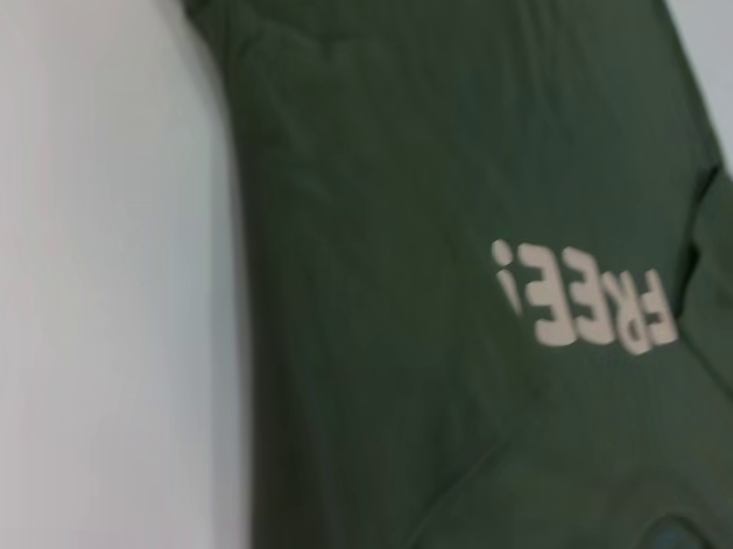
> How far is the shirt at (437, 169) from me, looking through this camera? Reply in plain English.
Along the camera's viewing axis, the shirt at (437, 169) is 0.335 m out.
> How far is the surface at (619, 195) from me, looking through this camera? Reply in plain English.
Along the camera's viewing axis, the surface at (619, 195) is 0.457 m out.
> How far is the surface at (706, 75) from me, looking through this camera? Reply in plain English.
Along the camera's viewing axis, the surface at (706, 75) is 0.666 m out.
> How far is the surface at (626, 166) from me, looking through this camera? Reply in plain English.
Along the camera's viewing axis, the surface at (626, 166) is 0.477 m out.
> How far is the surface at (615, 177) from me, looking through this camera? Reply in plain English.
Along the camera's viewing axis, the surface at (615, 177) is 0.461 m out.
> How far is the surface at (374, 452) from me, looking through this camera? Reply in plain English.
Along the camera's viewing axis, the surface at (374, 452) is 0.253 m out.
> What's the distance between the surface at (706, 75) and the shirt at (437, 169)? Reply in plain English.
A string stretched from the surface at (706, 75) to the shirt at (437, 169) would measure 0.455 m.
